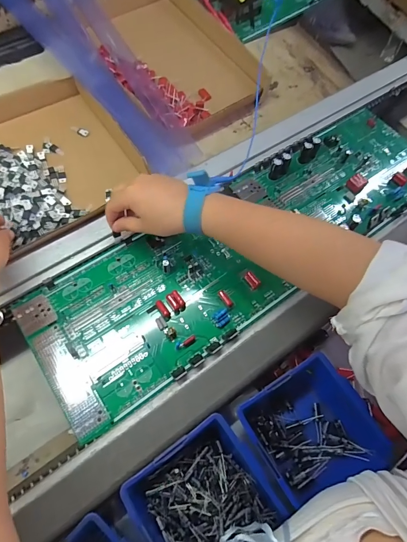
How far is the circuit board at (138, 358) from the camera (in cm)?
39.2
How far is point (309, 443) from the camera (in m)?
0.324
